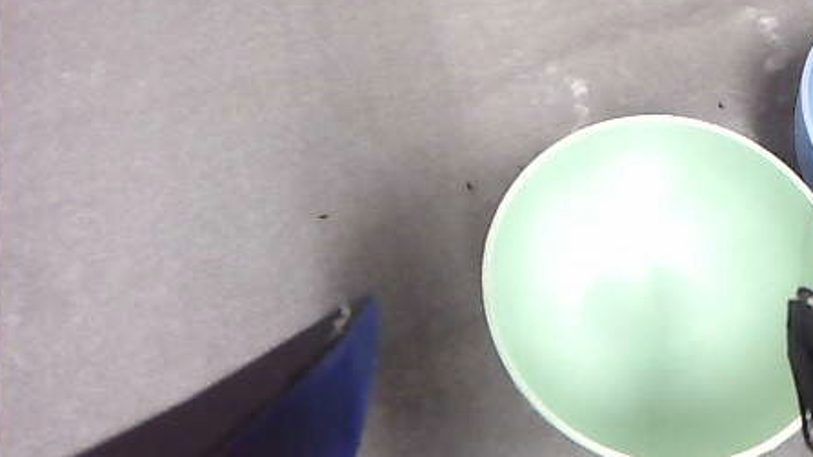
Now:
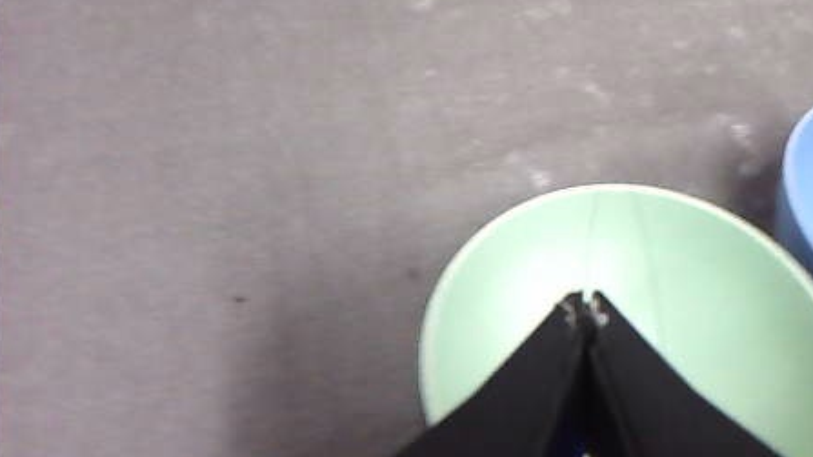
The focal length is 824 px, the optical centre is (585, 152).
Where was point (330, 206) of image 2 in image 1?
[391, 125]
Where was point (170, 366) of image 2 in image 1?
[275, 277]
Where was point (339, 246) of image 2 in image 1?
[403, 163]
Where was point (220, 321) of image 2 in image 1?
[311, 236]
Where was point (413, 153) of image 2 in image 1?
[460, 68]
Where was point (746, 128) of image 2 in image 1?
[773, 21]
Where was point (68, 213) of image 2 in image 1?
[168, 146]
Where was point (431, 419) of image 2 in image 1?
[493, 338]
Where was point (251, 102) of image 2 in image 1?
[309, 26]
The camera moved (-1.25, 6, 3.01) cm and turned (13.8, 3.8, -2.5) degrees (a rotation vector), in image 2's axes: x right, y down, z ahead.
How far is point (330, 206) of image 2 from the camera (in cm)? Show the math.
Match in image 1: (391, 125)
Lens distortion: small
Corrected for the turn = (391, 125) rotated by (-13.8, -3.8, 2.5) degrees = (324, 317)
Parallax in y = 317 - 206 = 111 px
Pixels from centre = 317 - 152 = 165 px
Depth = (focal length · move down - pixels from centre · move ahead) / parallax = (824 · 6 - 165 · 3.01) / 111 = (4944 - 496.65) / 111 = 4447.35 / 111 = 40.1 cm
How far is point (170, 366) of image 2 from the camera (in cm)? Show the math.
Match in image 1: (275, 277)
Lens distortion: small
Corrected for the turn = (275, 277) rotated by (-13.8, -3.8, 2.5) degrees = (176, 482)
Parallax in y = 482 - 366 = 116 px
Pixels from centre = 482 - 152 = 330 px
Depth = (focal length · move down - pixels from centre · move ahead) / parallax = (824 · 6 - 330 · 3.01) / 116 = (4944 - 993.3) / 116 = 3950.7 / 116 = 34.1 cm
